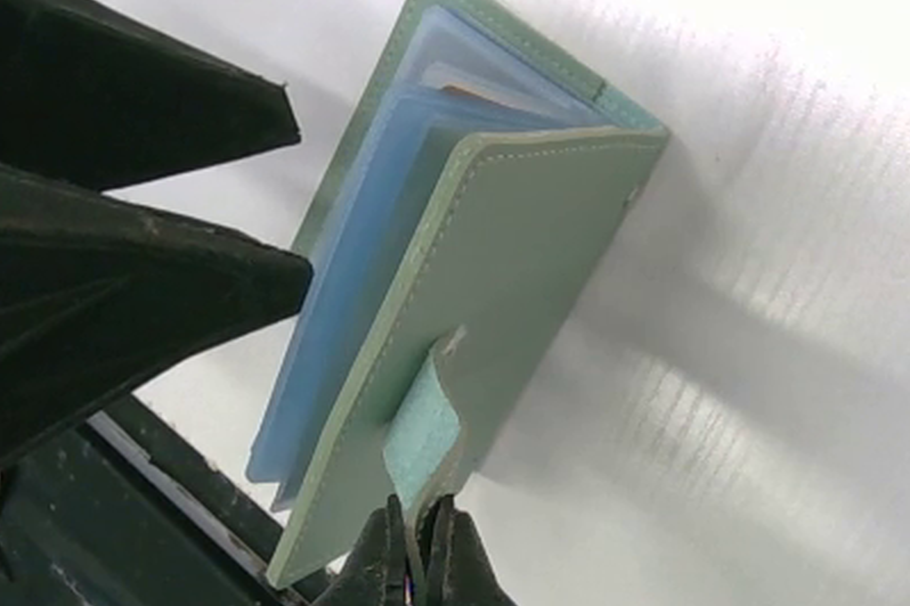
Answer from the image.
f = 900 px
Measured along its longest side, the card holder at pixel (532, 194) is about 13.9 cm.
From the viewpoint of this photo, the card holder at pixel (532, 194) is 16.0 cm away.
